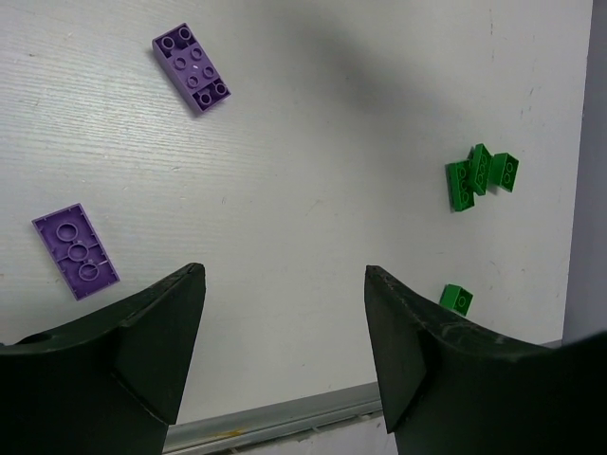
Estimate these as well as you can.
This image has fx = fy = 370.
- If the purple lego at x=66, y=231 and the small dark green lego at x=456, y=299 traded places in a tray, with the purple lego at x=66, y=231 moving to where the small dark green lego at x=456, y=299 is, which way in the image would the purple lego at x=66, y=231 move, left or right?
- right
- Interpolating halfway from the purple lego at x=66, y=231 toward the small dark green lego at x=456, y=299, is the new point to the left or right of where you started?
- right
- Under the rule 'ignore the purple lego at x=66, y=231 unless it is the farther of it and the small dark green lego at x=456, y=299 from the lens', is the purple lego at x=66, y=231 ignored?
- yes
